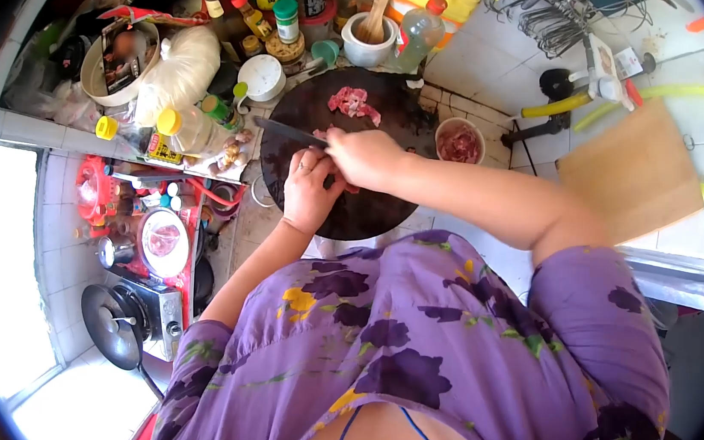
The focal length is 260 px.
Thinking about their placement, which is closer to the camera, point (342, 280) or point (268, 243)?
point (342, 280)

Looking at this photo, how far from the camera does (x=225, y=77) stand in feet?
1.198

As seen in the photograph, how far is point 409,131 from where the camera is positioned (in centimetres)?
95.6

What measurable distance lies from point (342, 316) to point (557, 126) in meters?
0.746

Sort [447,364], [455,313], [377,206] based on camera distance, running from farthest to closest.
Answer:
[377,206] > [455,313] > [447,364]

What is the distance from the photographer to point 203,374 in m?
0.181

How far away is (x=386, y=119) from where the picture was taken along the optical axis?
37.67 inches

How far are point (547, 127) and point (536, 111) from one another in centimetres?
29.1

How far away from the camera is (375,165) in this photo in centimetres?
33.8

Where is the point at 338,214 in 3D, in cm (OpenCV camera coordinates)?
(-2.4, -1.0, 45.8)

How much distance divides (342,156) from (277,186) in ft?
0.485

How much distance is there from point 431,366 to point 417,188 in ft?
0.703

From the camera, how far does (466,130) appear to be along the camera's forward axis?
0.729 m

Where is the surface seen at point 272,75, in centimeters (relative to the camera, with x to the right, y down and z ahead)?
(-13.4, -23.9, 37.8)

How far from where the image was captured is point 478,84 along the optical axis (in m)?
0.676

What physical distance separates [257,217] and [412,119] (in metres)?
0.892

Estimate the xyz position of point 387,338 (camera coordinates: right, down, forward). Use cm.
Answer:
(2.8, 9.5, 19.6)

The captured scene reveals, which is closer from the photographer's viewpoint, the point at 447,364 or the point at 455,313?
the point at 447,364

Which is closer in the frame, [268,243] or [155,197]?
[268,243]

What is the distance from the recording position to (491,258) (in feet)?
2.913

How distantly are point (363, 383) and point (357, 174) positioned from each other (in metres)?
0.263

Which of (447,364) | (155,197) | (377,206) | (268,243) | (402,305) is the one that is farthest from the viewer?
(155,197)

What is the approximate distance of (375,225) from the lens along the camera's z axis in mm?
465
